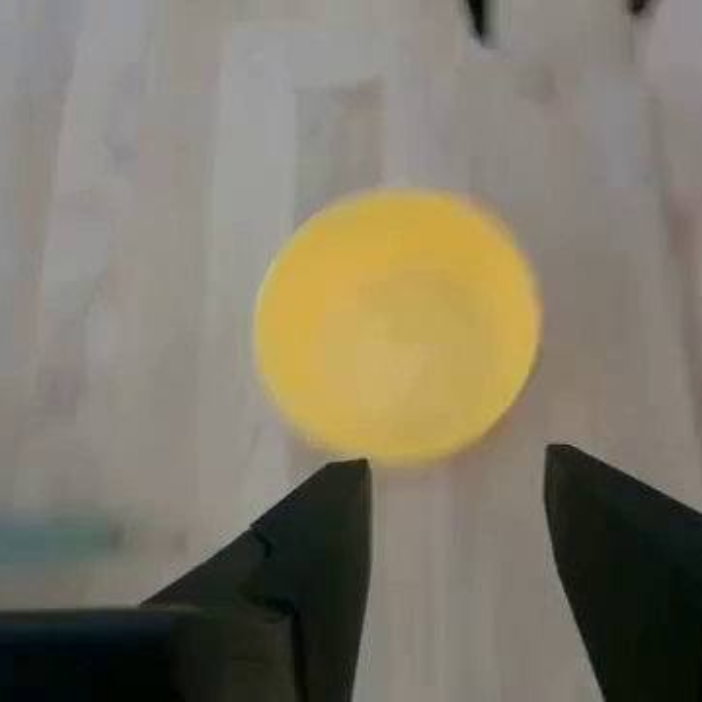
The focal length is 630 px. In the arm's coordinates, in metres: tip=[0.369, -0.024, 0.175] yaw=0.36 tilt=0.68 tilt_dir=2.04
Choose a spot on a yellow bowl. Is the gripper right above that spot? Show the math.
Yellow bowl: at (398, 305)
Where the gripper would land: (455, 529)
Offset right in the picture ≈ -0.024 m
Offset up in the picture ≈ 0.104 m
Picture right, in the arm's axes = (cos(yaw), sin(yaw)) = (cos(0.36), sin(0.36)) = (0.936, 0.352)
Picture up, in the arm's axes = (-sin(yaw), cos(yaw)) = (-0.352, 0.936)
Move = offset right × picture right + offset up × picture up = -0.024 × (0.936, 0.352) + 0.104 × (-0.352, 0.936) = (-0.059, 0.089) m
Target = tip + move = (0.369, -0.024) + (-0.059, 0.089) = (0.310, 0.065) m
Distance to move = √((-0.059)² + 0.089²) = 0.107 m
Lined up (within 0.02 m)? 0.107 ≥ 0.02, so no
